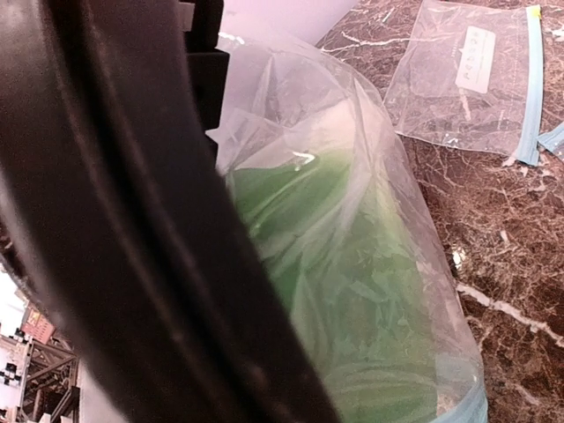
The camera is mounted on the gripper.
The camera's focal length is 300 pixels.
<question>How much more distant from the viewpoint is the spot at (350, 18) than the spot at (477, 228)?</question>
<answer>27.8 centimetres</answer>
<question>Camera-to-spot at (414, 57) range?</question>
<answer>27.4 centimetres</answer>
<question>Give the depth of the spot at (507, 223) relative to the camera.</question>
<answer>14.7 centimetres</answer>
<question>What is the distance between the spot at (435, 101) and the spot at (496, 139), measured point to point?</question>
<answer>7.3 centimetres</answer>
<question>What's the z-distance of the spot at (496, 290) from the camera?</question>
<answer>13.5 centimetres</answer>
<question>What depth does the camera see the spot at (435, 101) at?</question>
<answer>22.6 centimetres</answer>
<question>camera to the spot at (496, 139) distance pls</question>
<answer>17.1 centimetres</answer>
